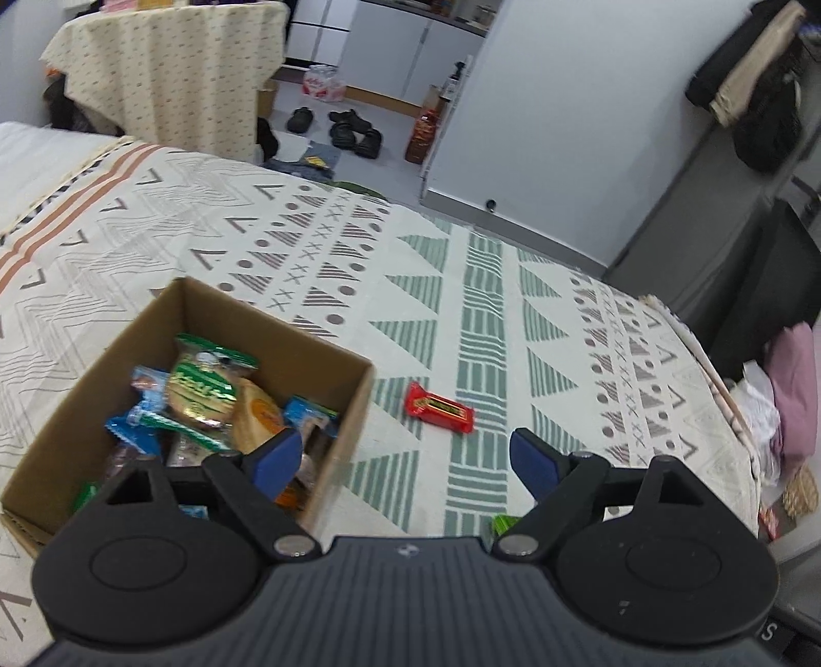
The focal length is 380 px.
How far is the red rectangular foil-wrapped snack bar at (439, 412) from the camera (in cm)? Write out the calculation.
Physical span ≈ 6.7 cm
Edge pixels: (405, 395), (473, 429)
Span in the image = √((473 - 405)² + (429 - 395)²) = 76 px
Depth = focal length · physical span / span in the image = 380 · 6.7 / 76 = 33.5 cm
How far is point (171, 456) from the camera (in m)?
0.197
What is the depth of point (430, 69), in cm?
197.6
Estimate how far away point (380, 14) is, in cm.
172.3
